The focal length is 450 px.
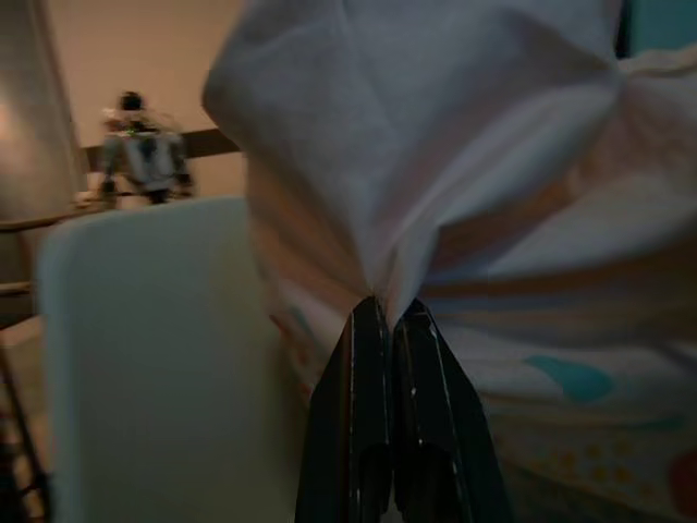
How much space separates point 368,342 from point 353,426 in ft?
0.058

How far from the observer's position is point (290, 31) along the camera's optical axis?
106 millimetres

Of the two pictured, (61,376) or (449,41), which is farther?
(61,376)

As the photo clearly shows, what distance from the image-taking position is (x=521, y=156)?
0.339 feet

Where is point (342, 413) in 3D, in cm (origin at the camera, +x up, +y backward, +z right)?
(-2.4, -7.1, -0.2)

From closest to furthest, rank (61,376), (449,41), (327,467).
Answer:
(327,467) < (449,41) < (61,376)

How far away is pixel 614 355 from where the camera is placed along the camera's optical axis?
11.2 cm

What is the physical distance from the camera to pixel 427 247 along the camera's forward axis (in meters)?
0.093

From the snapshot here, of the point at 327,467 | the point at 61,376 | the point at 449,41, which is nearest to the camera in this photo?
the point at 327,467

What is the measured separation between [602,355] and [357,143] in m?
0.082

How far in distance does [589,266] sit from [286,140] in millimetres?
82

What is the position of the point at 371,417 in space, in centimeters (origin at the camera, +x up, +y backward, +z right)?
(-2.5, -7.0, 0.3)

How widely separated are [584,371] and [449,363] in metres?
0.053

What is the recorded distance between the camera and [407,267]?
9.2cm

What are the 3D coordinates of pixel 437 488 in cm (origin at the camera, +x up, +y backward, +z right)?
(-3.5, -6.8, 1.3)

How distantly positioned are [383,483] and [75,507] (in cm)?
21.7

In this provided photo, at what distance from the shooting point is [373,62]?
102 millimetres

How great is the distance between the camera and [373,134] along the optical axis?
0.103 meters

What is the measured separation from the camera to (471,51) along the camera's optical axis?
103 mm

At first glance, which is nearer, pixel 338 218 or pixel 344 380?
pixel 344 380

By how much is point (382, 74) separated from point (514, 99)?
0.113ft

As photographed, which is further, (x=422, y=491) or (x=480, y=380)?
(x=480, y=380)

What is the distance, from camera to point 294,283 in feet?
0.479
